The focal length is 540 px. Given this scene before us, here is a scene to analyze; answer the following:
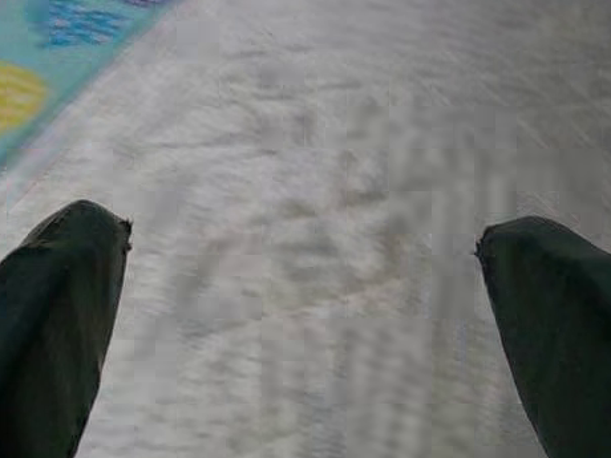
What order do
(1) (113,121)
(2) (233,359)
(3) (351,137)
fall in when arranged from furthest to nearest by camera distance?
(3) (351,137)
(1) (113,121)
(2) (233,359)

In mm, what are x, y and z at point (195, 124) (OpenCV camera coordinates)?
(-124, -118, 605)

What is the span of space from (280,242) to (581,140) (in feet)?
1.59

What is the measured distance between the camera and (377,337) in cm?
48.5

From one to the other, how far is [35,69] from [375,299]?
455 millimetres

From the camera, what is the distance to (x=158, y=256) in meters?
0.48

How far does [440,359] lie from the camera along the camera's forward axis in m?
0.49

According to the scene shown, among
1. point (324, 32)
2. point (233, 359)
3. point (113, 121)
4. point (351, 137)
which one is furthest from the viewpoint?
point (324, 32)

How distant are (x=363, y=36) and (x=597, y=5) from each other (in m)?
0.56

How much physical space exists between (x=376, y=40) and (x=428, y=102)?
146mm

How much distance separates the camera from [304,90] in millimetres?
690

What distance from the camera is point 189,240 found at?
50.1cm

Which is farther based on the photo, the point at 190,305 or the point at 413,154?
the point at 413,154

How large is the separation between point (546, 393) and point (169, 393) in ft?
1.20

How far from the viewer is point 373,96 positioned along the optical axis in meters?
0.72

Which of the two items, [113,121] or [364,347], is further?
[113,121]

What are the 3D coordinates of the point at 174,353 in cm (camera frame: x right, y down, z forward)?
(-10.4, 9.9, 43.0)

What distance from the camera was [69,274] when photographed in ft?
0.23

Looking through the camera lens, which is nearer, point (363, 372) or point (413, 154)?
point (363, 372)

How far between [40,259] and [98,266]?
0.01 metres

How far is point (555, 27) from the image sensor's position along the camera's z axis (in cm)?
98.3

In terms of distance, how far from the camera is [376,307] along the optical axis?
505 millimetres

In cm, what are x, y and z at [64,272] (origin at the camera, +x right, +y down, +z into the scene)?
(-3.1, 0.6, 6.9)
